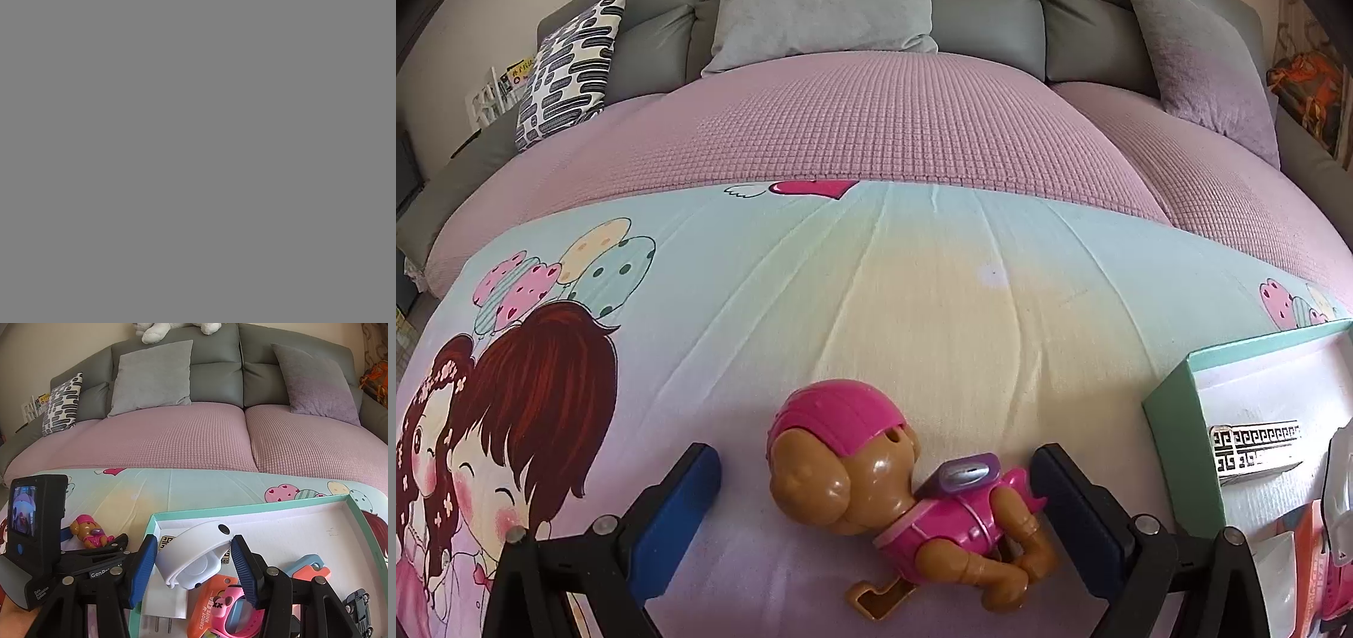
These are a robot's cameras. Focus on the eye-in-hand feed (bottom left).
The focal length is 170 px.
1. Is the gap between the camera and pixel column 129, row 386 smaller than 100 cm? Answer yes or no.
Yes
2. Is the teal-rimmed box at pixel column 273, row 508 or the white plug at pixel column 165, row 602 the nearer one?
The white plug
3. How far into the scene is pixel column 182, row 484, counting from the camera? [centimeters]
28.0 cm
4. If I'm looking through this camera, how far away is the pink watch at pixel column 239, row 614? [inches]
4.3 in
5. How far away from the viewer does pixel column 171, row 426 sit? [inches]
19.5 in
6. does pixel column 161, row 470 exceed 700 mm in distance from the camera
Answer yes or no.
No
